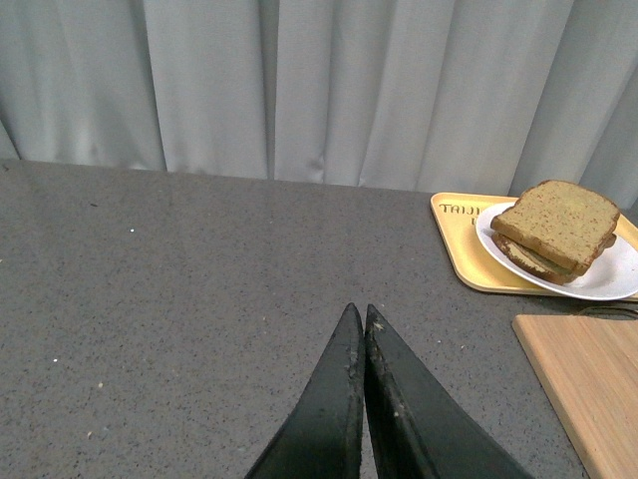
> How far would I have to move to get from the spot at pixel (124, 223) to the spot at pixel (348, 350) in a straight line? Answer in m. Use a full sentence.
The actual distance between the spot at pixel (124, 223) and the spot at pixel (348, 350) is close to 0.558 m.
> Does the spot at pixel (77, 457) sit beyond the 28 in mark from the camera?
Nope.
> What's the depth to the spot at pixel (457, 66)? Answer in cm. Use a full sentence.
The z-distance from the camera to the spot at pixel (457, 66) is 55.3 cm.
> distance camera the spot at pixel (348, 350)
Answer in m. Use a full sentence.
Measured from the camera, the spot at pixel (348, 350) is 0.078 m away.
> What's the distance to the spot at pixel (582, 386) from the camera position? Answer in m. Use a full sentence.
The spot at pixel (582, 386) is at a depth of 0.361 m.
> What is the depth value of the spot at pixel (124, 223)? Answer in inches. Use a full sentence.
From where the picture was taken, the spot at pixel (124, 223) is about 22.0 in away.
